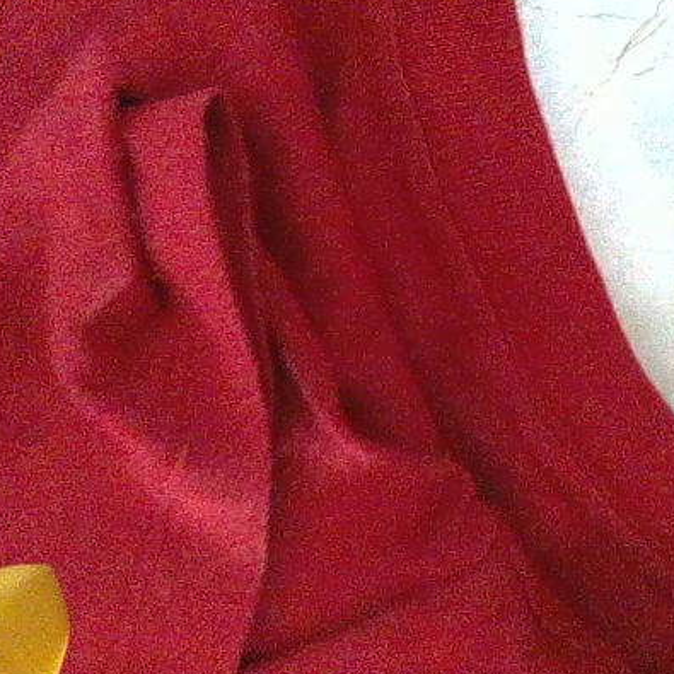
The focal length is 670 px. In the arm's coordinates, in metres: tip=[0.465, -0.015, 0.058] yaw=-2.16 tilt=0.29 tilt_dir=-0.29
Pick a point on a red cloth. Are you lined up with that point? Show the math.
Red cloth: at (449, 540)
Spot straight below the gripper: (409, 513)
Error right in the image ~ 0.007 m
Error up in the image ~ -0.006 m
Image right, in the arm's axes = (cos(yaw), sin(yaw)) = (cos(-2.16), sin(-2.16)) = (-0.556, -0.831)
Image up, in the arm's axes = (-sin(yaw), cos(yaw)) = (0.831, -0.556)
Move = error right * image right + error up * image up = 0.007 * (-0.556, -0.831) + (-0.006) * (0.831, -0.556) = (-0.009, -0.002) m
New position = tip + move = (0.465, -0.015) + (-0.009, -0.002) = (0.456, -0.017) m
Distance to move = sqrt((-0.009)**2 + (-0.002)**2) = 0.009 m
Lined up (within 0.02 m)? 0.009 < 0.02, so yes
